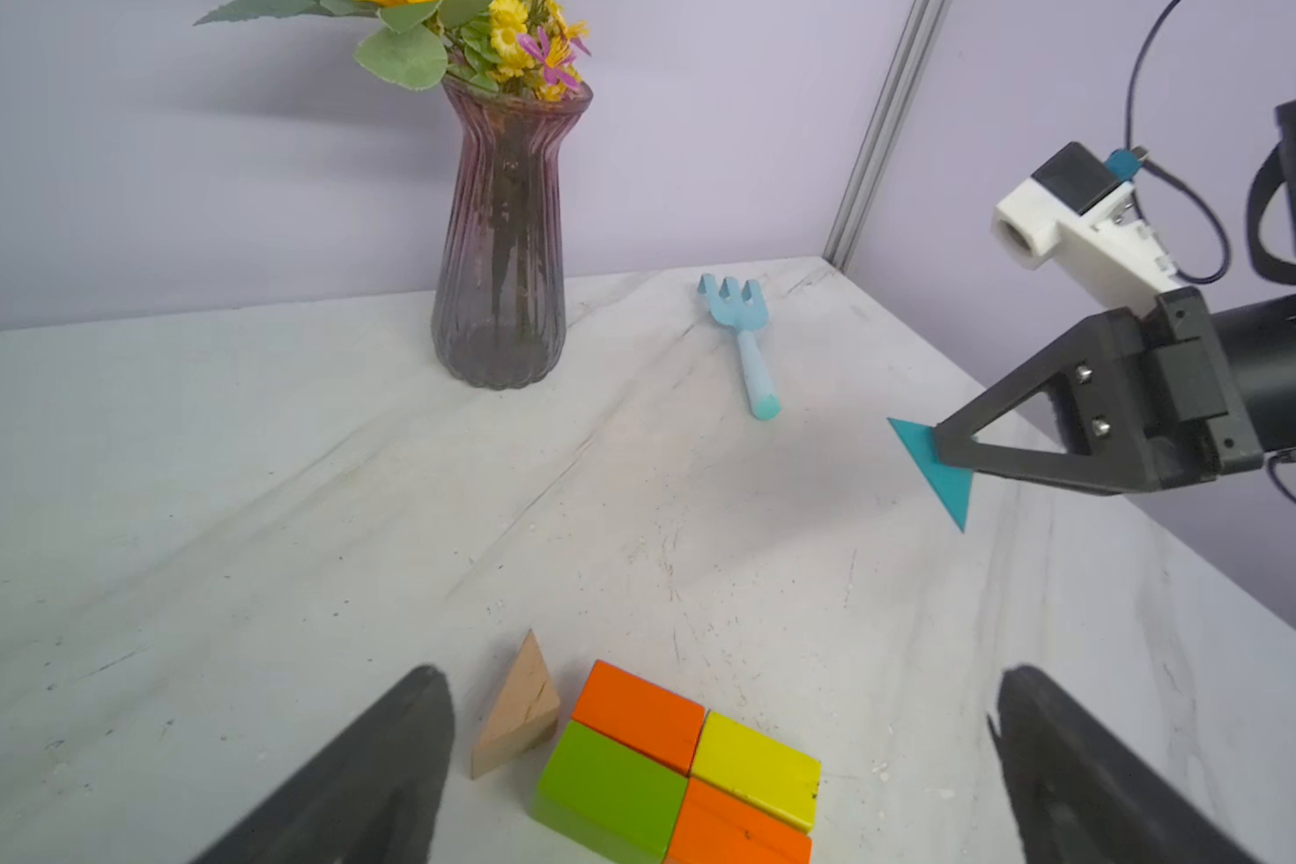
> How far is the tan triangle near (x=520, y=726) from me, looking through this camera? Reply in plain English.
Roughly 27.0 centimeters.
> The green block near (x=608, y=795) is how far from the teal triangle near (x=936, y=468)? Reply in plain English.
My estimate is 19.9 centimeters.
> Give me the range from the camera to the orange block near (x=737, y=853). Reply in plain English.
Estimated at 25.3 centimeters.
